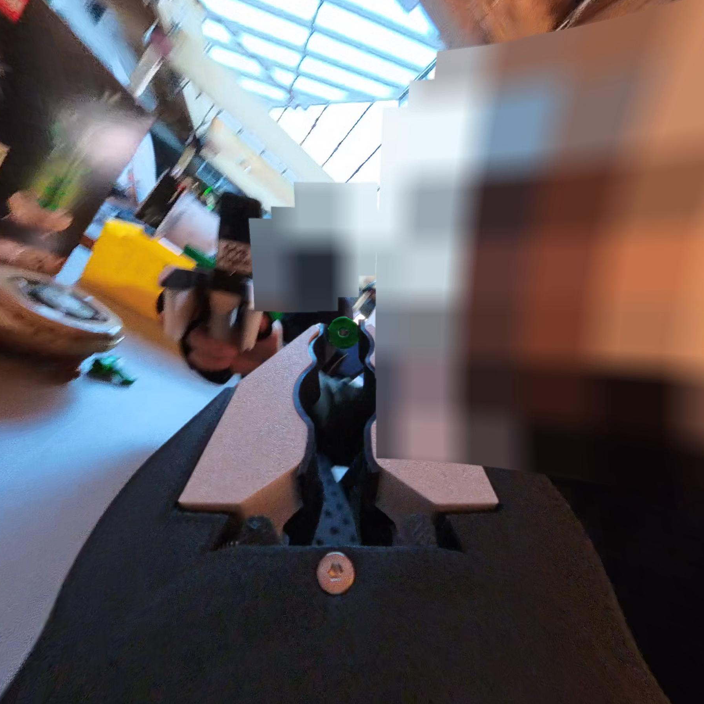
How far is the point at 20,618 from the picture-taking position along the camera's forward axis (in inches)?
4.91

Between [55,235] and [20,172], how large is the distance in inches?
3.32

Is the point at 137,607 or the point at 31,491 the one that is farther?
the point at 31,491

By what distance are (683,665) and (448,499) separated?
258 millimetres

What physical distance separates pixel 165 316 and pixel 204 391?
20.4cm

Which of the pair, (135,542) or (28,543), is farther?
(28,543)

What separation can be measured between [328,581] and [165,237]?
67.17 inches

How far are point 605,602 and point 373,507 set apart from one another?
1.273 ft

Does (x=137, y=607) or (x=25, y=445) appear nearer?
(x=137, y=607)

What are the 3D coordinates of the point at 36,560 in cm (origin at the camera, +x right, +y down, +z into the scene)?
(-14.9, 9.9, 14.5)

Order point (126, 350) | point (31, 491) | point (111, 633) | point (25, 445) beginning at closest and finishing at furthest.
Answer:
point (111, 633) → point (31, 491) → point (25, 445) → point (126, 350)

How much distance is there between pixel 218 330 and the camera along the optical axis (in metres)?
0.300

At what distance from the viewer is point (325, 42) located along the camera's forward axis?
14.866 feet

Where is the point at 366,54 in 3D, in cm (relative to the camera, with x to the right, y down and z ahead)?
(19.8, -412.1, 442.9)

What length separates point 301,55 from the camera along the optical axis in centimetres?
481.6

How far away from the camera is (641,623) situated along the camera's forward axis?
20.3 cm

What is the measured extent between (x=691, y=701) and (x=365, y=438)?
269 mm

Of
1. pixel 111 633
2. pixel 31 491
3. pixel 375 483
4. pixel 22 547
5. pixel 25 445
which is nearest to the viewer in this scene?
pixel 111 633

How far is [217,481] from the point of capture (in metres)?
0.067

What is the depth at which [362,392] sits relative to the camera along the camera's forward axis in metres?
0.532

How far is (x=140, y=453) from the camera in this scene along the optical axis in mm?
248

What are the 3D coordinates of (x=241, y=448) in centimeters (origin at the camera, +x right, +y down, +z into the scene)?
(-2.7, 2.4, 7.5)

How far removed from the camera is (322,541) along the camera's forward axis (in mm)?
264
